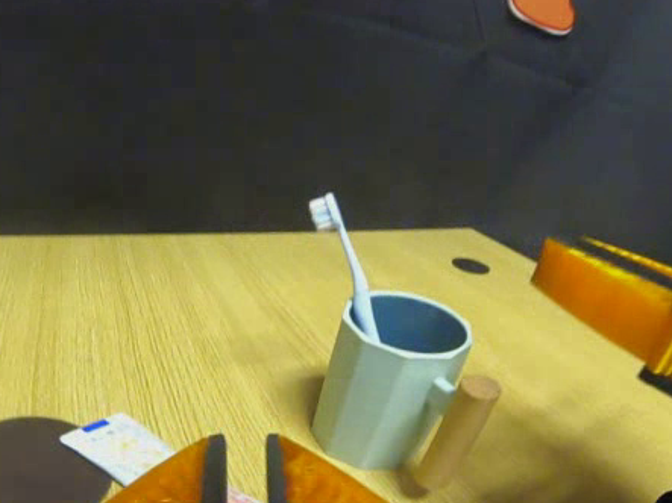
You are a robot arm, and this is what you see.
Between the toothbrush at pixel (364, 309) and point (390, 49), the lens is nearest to the toothbrush at pixel (364, 309).
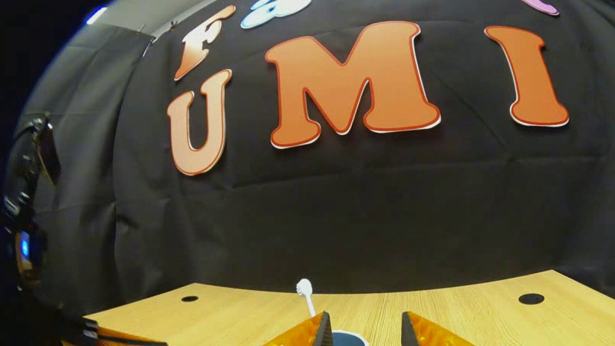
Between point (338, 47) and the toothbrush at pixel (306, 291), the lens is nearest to the toothbrush at pixel (306, 291).
